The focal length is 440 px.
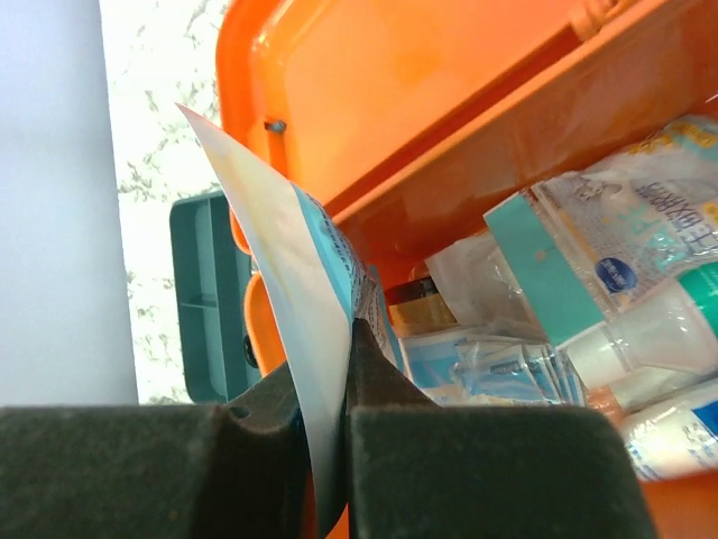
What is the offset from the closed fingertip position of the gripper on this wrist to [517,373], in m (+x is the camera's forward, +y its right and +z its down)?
(0.040, 0.073, 0.024)

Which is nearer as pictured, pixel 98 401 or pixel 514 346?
pixel 514 346

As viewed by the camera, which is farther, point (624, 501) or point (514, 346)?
point (514, 346)

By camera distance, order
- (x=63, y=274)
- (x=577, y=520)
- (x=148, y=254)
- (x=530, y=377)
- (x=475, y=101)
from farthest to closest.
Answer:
(x=63, y=274), (x=148, y=254), (x=530, y=377), (x=475, y=101), (x=577, y=520)

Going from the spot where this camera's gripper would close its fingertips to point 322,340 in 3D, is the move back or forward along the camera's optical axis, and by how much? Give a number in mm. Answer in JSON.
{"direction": "back", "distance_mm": 54}

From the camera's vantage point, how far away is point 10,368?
1.863 feet

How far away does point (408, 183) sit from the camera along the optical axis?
14.6 centimetres

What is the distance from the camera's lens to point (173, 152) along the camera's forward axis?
49.4cm

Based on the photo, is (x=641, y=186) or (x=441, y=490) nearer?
(x=441, y=490)

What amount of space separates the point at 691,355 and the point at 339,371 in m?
0.130

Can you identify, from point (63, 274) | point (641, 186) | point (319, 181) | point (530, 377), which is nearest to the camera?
point (641, 186)

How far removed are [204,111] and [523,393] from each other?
401mm

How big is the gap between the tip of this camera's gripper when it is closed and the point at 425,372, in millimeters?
91

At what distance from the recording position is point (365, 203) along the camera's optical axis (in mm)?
152

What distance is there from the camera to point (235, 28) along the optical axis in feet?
0.846

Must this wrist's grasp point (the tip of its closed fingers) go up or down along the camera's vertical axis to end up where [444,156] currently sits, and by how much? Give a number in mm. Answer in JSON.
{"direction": "up", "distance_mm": 55}

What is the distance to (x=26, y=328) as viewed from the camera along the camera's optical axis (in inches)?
22.82

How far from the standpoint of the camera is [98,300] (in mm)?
641

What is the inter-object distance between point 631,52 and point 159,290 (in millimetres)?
555

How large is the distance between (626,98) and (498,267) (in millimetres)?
88

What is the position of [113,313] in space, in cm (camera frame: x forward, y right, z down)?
(65.6, -37.2, 6.3)

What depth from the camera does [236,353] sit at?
1.401ft

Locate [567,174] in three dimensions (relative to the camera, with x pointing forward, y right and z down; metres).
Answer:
(0.192, 0.090, -0.043)

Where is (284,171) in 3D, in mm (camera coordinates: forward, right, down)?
(235, -41, -54)

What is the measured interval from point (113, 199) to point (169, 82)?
253mm

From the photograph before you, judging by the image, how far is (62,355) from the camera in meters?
0.610

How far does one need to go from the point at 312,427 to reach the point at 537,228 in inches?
5.89
